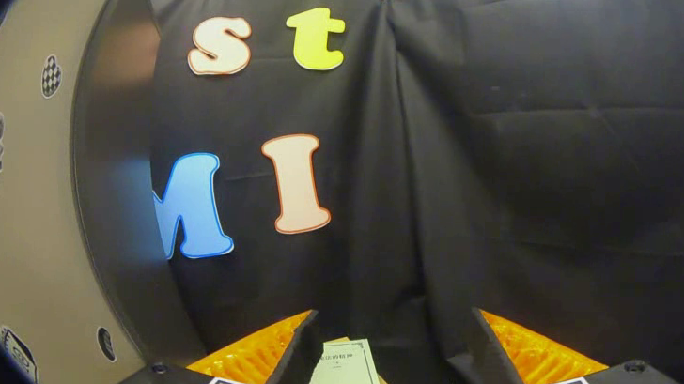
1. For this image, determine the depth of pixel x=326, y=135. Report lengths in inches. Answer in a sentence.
The z-distance from the camera to pixel x=326, y=135 is 32.2 in.
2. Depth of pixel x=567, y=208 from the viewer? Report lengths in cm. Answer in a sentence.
The estimated depth of pixel x=567, y=208 from the camera is 51.7 cm.
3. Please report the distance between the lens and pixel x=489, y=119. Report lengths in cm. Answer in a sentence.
The depth of pixel x=489, y=119 is 65.8 cm.
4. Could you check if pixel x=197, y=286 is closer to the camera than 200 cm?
Yes.
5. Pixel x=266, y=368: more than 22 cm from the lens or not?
No.
